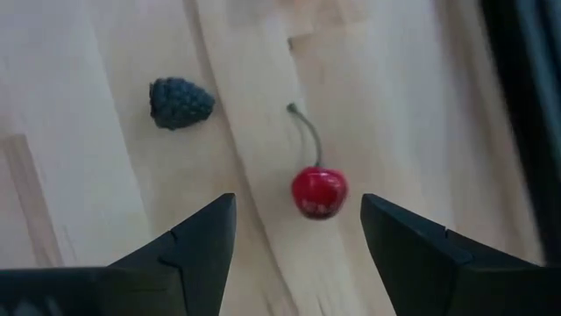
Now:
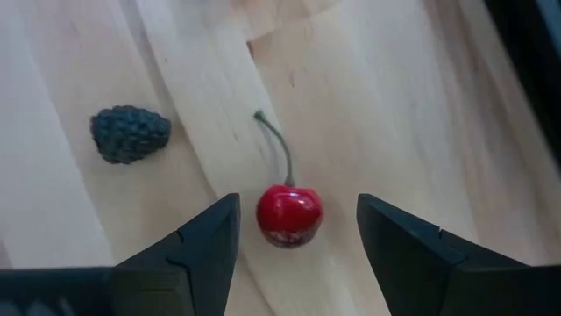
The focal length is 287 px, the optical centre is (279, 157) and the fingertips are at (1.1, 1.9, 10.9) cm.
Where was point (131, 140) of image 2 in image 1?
[184, 110]
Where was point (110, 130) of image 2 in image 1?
[168, 98]
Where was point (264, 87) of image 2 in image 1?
[298, 79]
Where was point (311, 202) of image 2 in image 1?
[339, 181]
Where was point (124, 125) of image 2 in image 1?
[179, 95]
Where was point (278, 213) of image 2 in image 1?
[310, 189]
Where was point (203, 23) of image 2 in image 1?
[251, 14]
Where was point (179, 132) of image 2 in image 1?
[218, 108]
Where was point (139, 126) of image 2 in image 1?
[191, 98]
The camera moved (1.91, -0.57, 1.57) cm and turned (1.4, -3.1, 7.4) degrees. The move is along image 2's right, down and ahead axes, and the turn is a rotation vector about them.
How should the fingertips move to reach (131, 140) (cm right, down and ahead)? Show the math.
Match in image 1: (184, 110)
Lens distortion: small
Without the rotation = (184, 110) rotated by (-1.4, 3.1, -7.4) degrees = (196, 129)
Parallax in x = 196 − 131 = 65 px
Pixels from centre = 196 − 279 = -83 px
Depth = (focal length × move right − pixels from centre × move ahead) ÷ parallax = (287 × 1.91 − (-83) × 1.57) ÷ 65 = (548.17 − (-130.31)) ÷ 65 = 678.48 ÷ 65 = 10.4 cm
Right of the camera = (x − centre x) × depth ÷ focal length = (131 − 279) × 10.4 ÷ 287 = -5.4 cm
Down from the camera = (y − centre y) × depth ÷ focal length = (140 − 157) × 10.4 ÷ 287 = -0.6 cm
From the fingertips = (right, down, depth) − fingertips = (-5.4, -0.6, 10.4) − (1.1, 1.9, 10.9) = (-6.5, -2.5, -0.5) cm
Between the fingers? no
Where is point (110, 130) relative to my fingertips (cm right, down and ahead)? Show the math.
Match in image 1: (168, 98)
Lens distortion: small
Without the rotation = (168, 98) rotated by (-1.4, 3.1, -7.4) degrees = (180, 120)
Parallax in x = 180 − 110 = 70 px
Pixels from centre = 180 − 279 = -99 px
Depth = (focal length × move right − pixels from centre × move ahead) ÷ parallax = (287 × 1.91 − (-99) × 1.57) ÷ 70 = (548.17 − (-155.43)) ÷ 70 = 703.6 ÷ 70 = 10.1 cm
Right of the camera = (x − centre x) × depth ÷ focal length = (110 − 279) × 10.1 ÷ 287 = -5.9 cm
Down from the camera = (y − centre y) × depth ÷ focal length = (130 − 157) × 10.1 ÷ 287 = -1.0 cm
From the fingertips = (right, down, depth) − fingertips = (-5.9, -1.0, 10.1) − (1.1, 1.9, 10.9) = (-7.0, -2.9, -0.8) cm
Between the fingers? no
